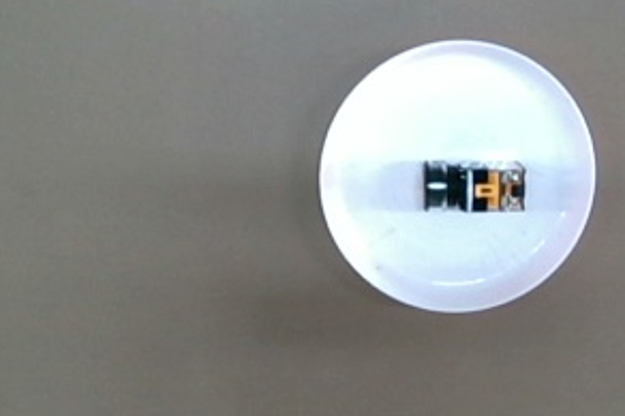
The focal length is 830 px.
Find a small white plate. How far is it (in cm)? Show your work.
Position in the image: (456, 101)
Opposite edges: (319, 176), (593, 176)
Span in pixels = 593 − 319 = 274 px
Real span ≈ 18.5 cm
Depth = focal length × real span ÷ span in pixels = 830 × 18.5 ÷ 274 = 56.0 cm
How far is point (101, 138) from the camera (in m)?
0.571
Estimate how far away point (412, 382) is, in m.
0.604
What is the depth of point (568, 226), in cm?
56.8
